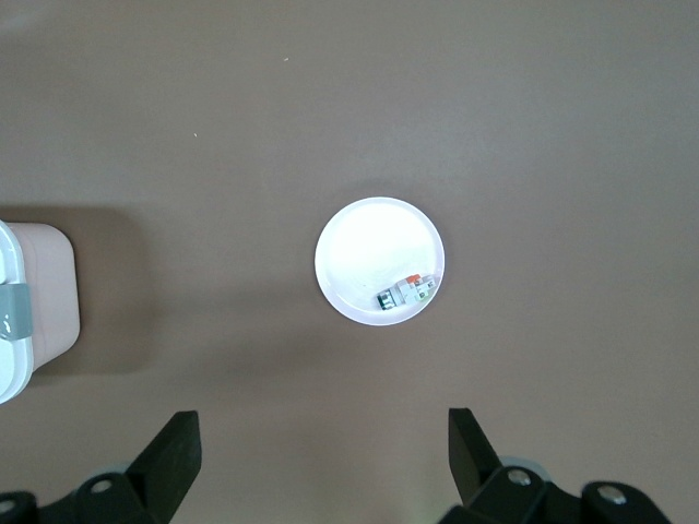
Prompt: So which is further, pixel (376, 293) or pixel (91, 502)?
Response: pixel (376, 293)

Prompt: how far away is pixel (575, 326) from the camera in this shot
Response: 627 mm

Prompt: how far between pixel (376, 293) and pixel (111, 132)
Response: 449 mm

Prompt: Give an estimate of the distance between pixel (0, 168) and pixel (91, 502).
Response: 718 mm

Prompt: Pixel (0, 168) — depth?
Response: 616 mm

